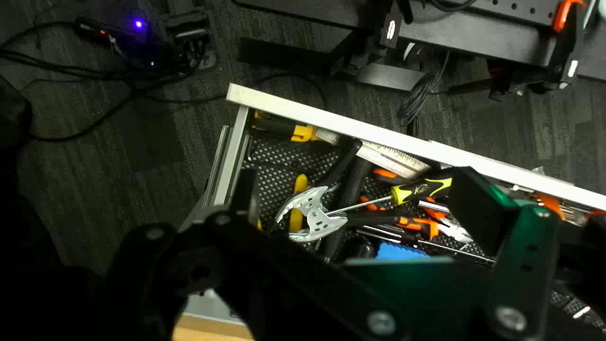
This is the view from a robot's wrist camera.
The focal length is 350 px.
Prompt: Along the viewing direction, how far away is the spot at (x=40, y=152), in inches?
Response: About 46.8 inches

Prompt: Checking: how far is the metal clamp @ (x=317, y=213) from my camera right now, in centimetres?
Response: About 43.9 centimetres

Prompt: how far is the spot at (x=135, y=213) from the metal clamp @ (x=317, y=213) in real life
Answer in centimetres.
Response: About 102.1 centimetres

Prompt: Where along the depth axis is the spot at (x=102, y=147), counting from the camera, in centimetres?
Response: About 121.0 centimetres

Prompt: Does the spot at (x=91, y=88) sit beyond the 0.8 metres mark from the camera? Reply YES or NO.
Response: YES

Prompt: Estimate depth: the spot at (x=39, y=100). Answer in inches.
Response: About 46.6 inches

